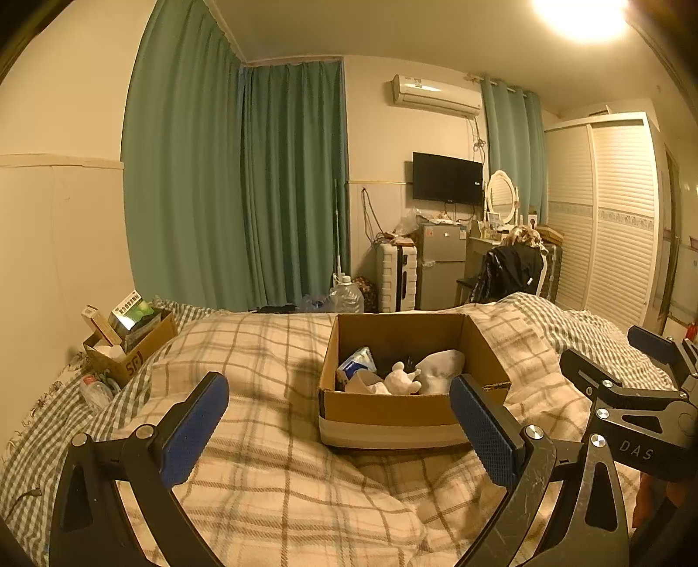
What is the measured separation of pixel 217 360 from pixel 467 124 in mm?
2840

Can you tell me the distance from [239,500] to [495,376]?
30.9cm

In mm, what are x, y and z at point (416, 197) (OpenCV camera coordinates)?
(686, -892, 2193)

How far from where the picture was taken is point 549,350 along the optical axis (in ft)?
1.164

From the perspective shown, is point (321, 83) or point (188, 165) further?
point (321, 83)

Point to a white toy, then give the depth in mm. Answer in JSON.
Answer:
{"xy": [403, 379], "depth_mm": 335}

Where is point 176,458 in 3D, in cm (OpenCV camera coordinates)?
(-5.1, 5.0, 6.1)

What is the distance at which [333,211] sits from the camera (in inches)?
90.79

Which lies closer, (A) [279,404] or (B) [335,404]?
(B) [335,404]

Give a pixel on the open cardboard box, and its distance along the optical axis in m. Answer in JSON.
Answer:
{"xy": [384, 412], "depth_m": 0.256}

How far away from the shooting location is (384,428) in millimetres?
264

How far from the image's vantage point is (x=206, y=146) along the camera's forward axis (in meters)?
1.309

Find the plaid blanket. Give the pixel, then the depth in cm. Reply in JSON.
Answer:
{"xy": [261, 479], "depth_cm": 20.3}

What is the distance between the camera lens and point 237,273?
2.036m

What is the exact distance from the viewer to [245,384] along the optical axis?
33.0cm

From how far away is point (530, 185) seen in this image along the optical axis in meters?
2.126

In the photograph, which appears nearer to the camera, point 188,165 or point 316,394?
point 316,394

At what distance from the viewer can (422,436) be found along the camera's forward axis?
0.872ft

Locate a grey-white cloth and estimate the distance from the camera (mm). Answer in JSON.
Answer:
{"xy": [441, 369], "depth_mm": 368}

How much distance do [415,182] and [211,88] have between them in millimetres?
1812

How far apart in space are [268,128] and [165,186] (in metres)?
1.479
